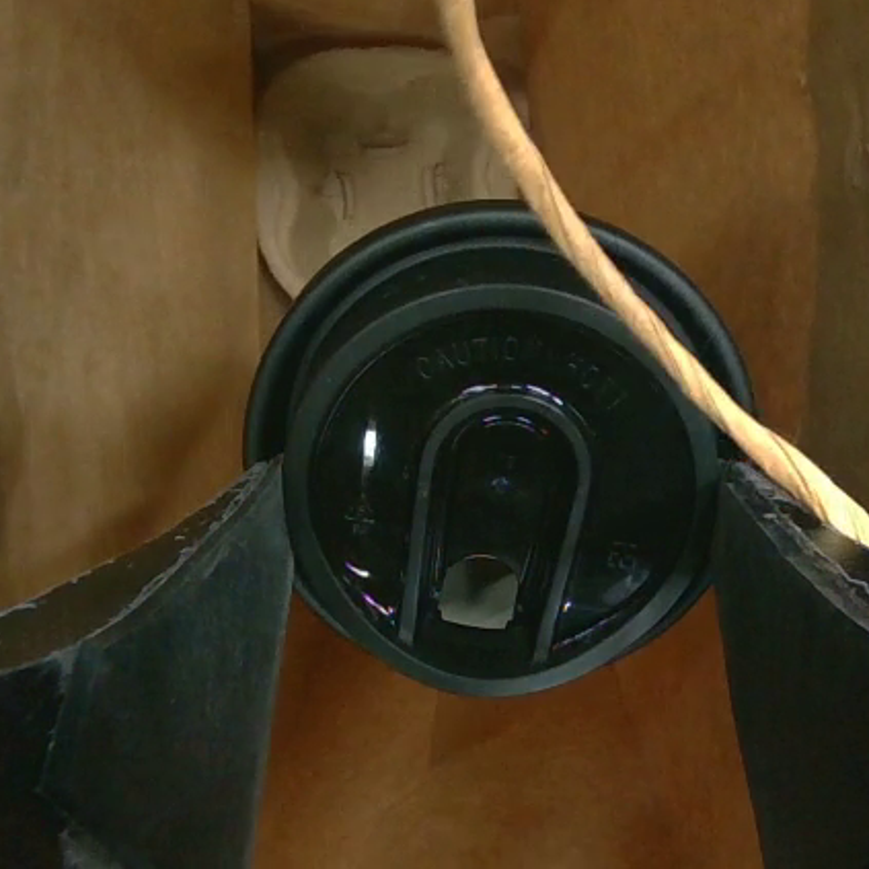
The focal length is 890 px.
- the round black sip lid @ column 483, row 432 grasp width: 6.9 cm
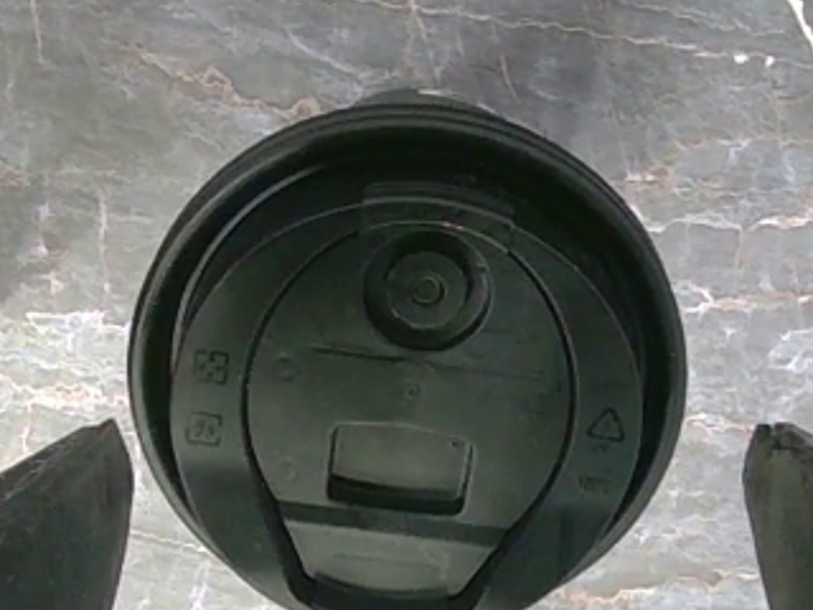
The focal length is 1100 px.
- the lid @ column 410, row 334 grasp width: 8.3 cm
